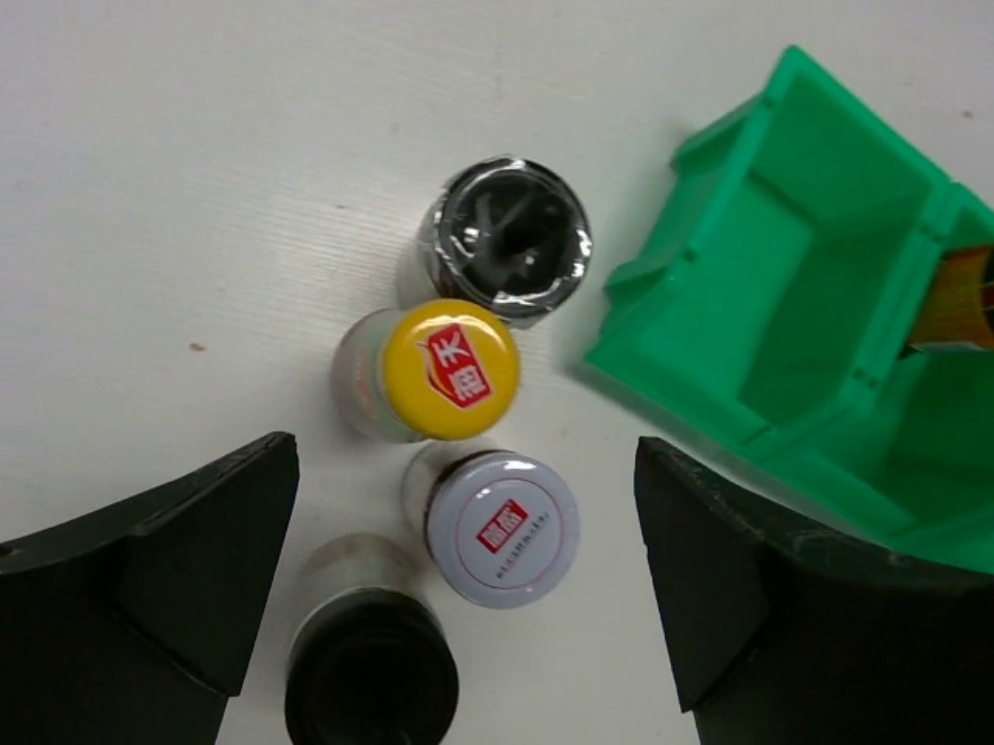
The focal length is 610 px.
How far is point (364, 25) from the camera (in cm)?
32.1
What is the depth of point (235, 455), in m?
0.124
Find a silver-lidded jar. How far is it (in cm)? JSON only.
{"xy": [502, 244], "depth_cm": 22.5}
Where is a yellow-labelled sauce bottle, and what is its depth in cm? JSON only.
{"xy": [429, 371], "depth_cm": 13.8}
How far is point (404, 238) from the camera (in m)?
0.326
